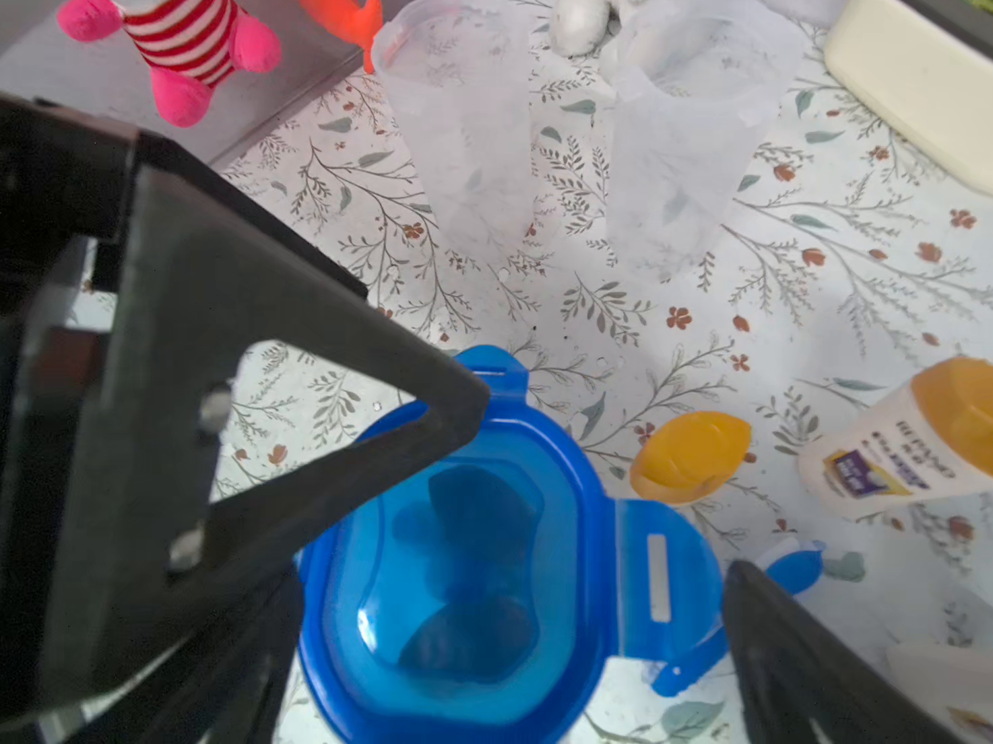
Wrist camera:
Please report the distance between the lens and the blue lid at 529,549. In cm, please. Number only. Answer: 12.0
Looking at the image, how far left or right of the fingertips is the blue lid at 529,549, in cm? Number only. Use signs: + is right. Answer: +0.4
